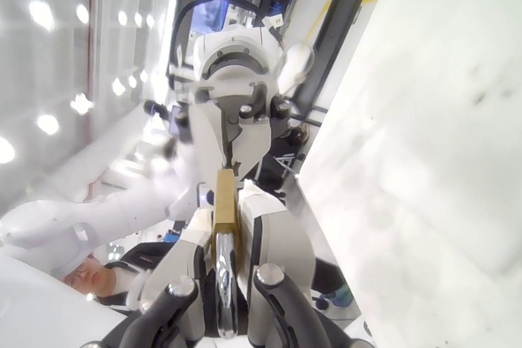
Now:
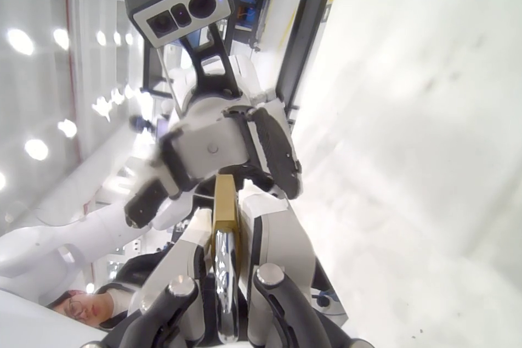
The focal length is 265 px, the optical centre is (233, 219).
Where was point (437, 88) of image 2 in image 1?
[486, 102]
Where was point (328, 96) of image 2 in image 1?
[361, 99]
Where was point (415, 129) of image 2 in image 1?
[458, 141]
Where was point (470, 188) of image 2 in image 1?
[514, 206]
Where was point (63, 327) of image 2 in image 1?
[78, 304]
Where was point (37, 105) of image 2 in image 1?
[52, 80]
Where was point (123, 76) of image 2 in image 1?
[141, 58]
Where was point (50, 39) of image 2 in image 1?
[71, 14]
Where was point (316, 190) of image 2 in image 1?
[339, 192]
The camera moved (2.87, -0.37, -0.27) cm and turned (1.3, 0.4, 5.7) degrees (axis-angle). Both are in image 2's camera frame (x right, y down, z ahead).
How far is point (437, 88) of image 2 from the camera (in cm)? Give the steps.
Match in image 1: (486, 102)
Lens distortion: too large to triangulate
Depth by eye: about 21.5 cm
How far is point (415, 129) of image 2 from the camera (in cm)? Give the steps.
Match in image 1: (458, 141)
Lens distortion: too large to triangulate
Depth by eye: about 23.6 cm
